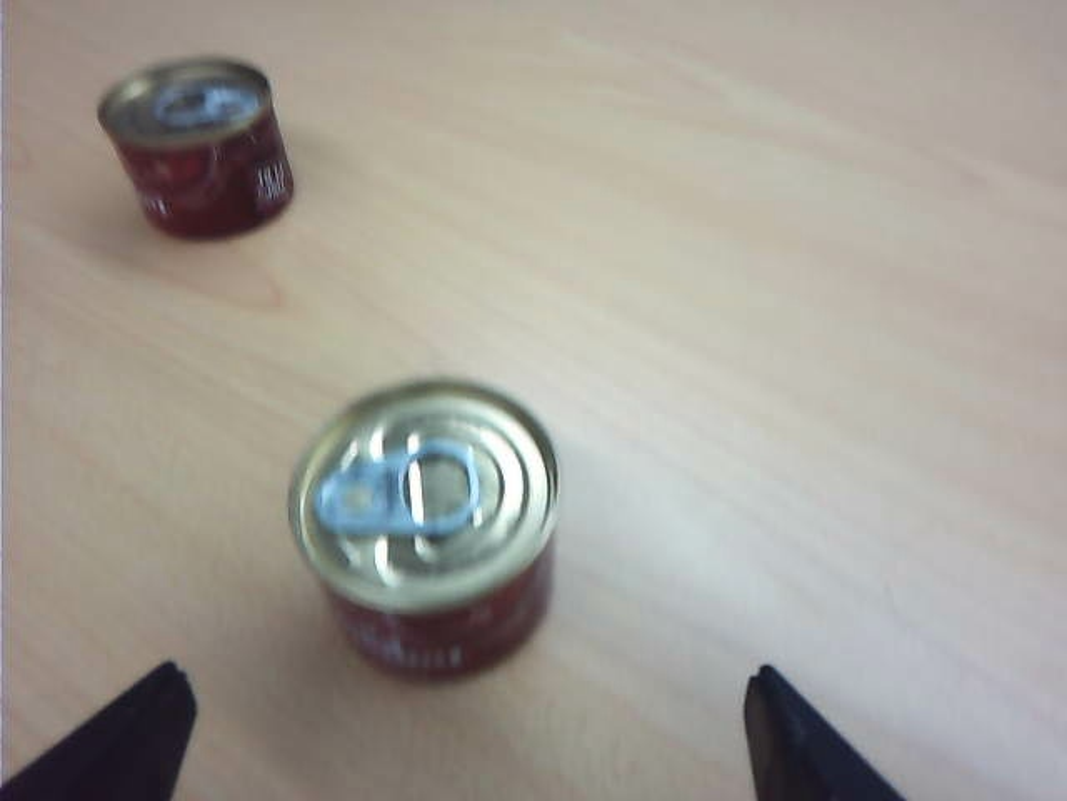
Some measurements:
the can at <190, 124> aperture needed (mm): 49
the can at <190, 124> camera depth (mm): 243
